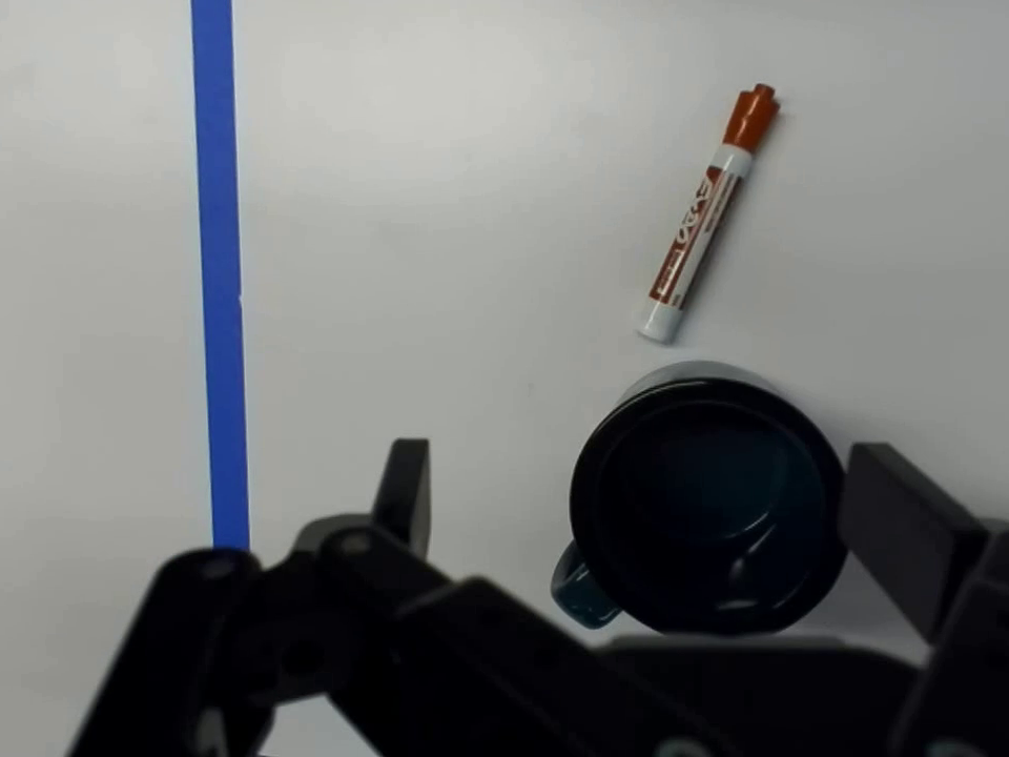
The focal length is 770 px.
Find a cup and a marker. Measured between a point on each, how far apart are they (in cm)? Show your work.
Cup: at (711, 506), depth ≈ 33.3 cm
Marker: at (698, 220), depth ≈ 35.4 cm
Offset across the image ≈ 12.8 cm
Depth offset = 35.4 - 33.3 = 2.1 cm
Total distance = √(offset across the image² + depth offset²) = √(12.8² + 2.1²) = 13.0 cm
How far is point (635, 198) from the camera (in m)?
0.370
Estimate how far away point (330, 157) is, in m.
0.403
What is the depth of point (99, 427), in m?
0.463
